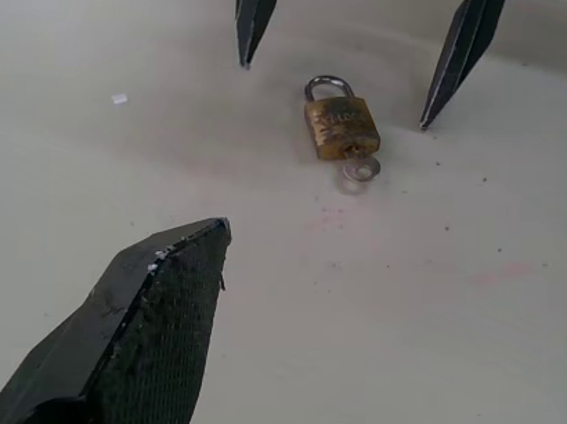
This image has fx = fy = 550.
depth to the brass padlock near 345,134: 19.3 centimetres.
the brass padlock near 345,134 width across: 2.3 centimetres.
